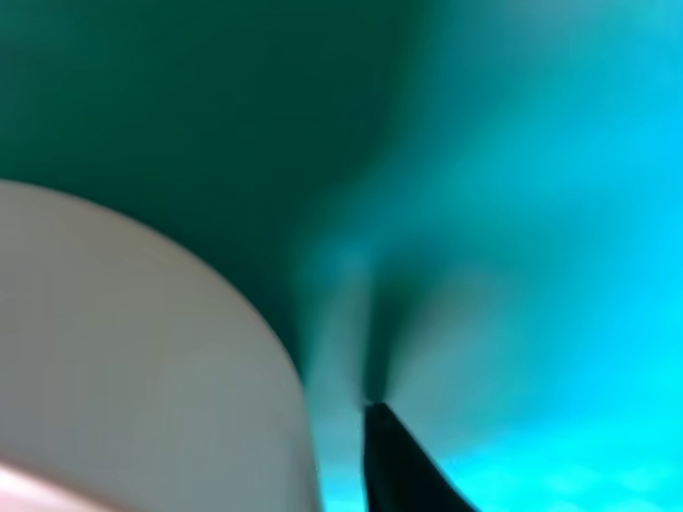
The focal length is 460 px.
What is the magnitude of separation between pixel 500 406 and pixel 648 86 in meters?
0.07

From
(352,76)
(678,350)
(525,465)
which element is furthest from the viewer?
(525,465)

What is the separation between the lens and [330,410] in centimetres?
10.3

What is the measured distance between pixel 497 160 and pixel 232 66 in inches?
1.56

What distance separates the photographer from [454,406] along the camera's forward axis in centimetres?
10.1

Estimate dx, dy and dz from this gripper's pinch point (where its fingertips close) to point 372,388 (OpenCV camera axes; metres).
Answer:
(0.010, -0.006, 0.004)

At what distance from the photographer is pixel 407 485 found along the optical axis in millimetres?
63

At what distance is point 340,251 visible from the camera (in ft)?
0.26

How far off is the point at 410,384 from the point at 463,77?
0.206ft

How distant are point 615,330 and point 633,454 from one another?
0.139 feet

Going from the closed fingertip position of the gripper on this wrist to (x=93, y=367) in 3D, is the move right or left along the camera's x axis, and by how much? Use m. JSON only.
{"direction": "left", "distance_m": 0.025}

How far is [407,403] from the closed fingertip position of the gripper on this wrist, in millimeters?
19

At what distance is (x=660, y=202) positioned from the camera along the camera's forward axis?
0.07 m

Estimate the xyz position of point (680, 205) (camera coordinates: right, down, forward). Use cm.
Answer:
(5.0, -0.7, 6.9)

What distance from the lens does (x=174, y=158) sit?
0.07 m

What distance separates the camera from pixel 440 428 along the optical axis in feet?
0.35

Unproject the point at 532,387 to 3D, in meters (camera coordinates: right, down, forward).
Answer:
(0.039, 0.027, 0.095)

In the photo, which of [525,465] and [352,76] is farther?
[525,465]

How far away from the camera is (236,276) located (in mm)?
82

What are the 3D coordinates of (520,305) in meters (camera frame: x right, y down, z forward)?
(0.032, 0.009, 0.083)

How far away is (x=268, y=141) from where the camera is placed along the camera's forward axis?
0.07 metres

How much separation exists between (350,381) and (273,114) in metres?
0.06

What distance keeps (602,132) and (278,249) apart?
0.05 meters

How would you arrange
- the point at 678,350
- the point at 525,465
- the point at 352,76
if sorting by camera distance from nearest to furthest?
1. the point at 352,76
2. the point at 678,350
3. the point at 525,465

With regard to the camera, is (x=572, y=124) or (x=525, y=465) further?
(x=525, y=465)
